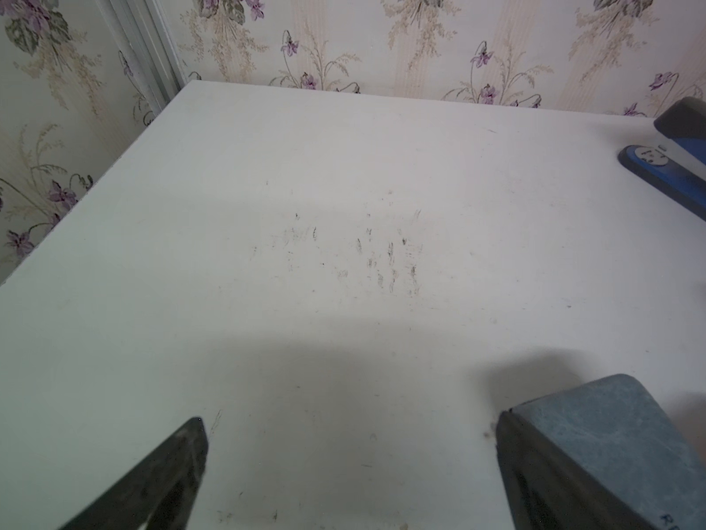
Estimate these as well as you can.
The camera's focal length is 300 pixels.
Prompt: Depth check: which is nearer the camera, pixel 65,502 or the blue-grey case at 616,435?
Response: Should be the blue-grey case at 616,435.

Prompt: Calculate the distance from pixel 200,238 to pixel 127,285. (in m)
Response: About 0.060 meters, straight-line.

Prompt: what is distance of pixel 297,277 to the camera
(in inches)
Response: It's 8.9 inches away.

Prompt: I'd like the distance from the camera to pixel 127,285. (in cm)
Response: Its depth is about 22.7 centimeters.

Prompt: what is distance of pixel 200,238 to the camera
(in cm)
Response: Roughly 25.2 centimeters from the viewpoint.

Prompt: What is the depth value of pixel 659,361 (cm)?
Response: It's about 18.5 centimeters away.

